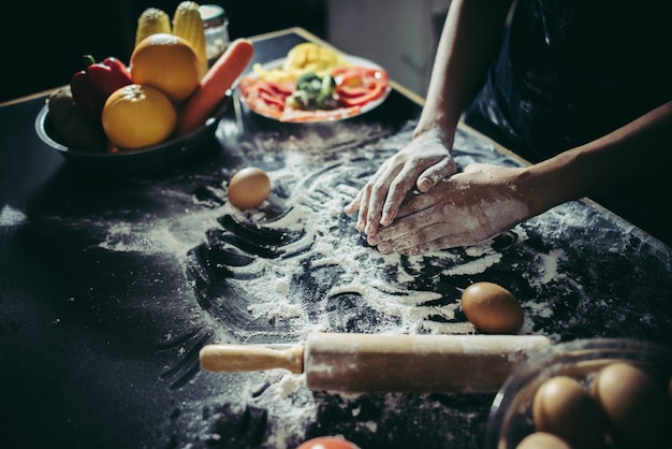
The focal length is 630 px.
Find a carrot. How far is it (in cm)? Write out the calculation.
Pixel: (215, 85)
Opposite edges: (179, 134), (248, 40)
Size in the image = √((248 − 179)² + (134 − 40)²) = 117 px
Physical size ≈ 15.4 cm
Depth = focal length × physical size / size in the image = 630 × 15.4 / 117 = 82.9 cm
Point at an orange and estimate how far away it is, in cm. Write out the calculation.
Pixel: (139, 116)
Opposite edges: (101, 119), (176, 114)
Size in the image = √((176 − 101)² + (119 − 114)²) = 75 px
Physical size ≈ 9.0 cm
Depth = focal length × physical size / size in the image = 630 × 9.0 / 75 = 75.6 cm
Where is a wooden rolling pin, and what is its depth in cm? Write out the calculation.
Pixel: (386, 361)
Opposite edges: (200, 358), (548, 345)
Size in the image = √((548 − 200)² + (358 − 345)²) = 348 px
Physical size ≈ 30.4 cm
Depth = focal length × physical size / size in the image = 630 × 30.4 / 348 = 55.0 cm
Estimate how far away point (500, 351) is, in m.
0.550
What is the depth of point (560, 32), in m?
0.788
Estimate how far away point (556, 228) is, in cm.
71.3
